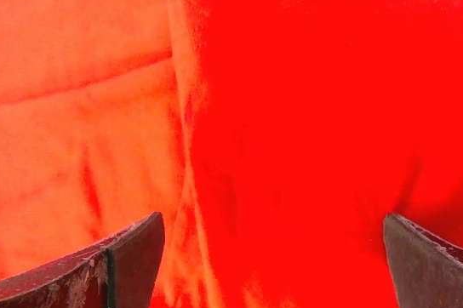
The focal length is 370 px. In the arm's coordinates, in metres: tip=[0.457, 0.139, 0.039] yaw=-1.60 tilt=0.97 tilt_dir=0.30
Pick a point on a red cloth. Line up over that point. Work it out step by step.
Red cloth: pixel (271, 102)
Going straight down, the gripper lands at: (299, 217)
Offset right in the image ≈ -0.013 m
Offset up in the image ≈ 0.056 m
Image right, in the arm's axes = (cos(yaw), sin(yaw)) = (cos(-1.60), sin(-1.60)) = (-0.029, -1.000)
Image up, in the arm's axes = (-sin(yaw), cos(yaw)) = (1.000, -0.029)
Move = offset right * image right + offset up * image up = -0.013 * (-0.029, -1.000) + 0.056 * (1.000, -0.029) = (0.056, 0.011) m
New position = tip + move = (0.457, 0.139) + (0.056, 0.011) = (0.513, 0.150) m
Distance to move = sqrt(0.056^2 + 0.011^2) = 0.057 m
Already lined up (within 0.02 m)? 0.057 >= 0.02, so no
